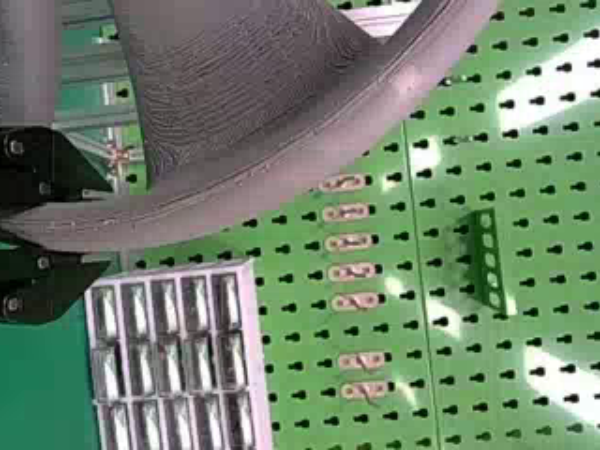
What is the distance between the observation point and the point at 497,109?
0.69m

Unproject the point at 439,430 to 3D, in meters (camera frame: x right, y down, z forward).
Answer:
(0.235, 0.348, 0.693)

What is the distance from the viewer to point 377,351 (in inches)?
27.20

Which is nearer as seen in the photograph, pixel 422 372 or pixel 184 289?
pixel 184 289

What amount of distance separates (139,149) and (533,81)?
2.187ft

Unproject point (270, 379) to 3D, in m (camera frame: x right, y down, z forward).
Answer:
(-0.050, 0.264, 0.684)

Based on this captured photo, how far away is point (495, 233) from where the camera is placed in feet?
2.04

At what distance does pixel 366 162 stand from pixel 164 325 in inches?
16.08

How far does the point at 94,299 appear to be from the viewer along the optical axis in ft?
1.73

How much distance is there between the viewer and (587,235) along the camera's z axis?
0.70 meters

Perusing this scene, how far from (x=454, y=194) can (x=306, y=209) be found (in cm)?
24.7

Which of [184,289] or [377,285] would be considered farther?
[377,285]

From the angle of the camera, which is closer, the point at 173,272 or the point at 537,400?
the point at 173,272

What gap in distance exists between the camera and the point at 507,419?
2.283 feet

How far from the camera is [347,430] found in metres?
0.69

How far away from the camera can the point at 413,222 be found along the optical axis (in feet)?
2.26

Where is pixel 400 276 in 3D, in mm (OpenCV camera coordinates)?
(166, 87, 689)

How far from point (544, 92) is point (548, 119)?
0.04 m

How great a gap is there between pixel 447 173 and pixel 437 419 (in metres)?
0.41

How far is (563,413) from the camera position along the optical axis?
2.289ft

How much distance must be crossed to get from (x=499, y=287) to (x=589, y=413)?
0.29 metres
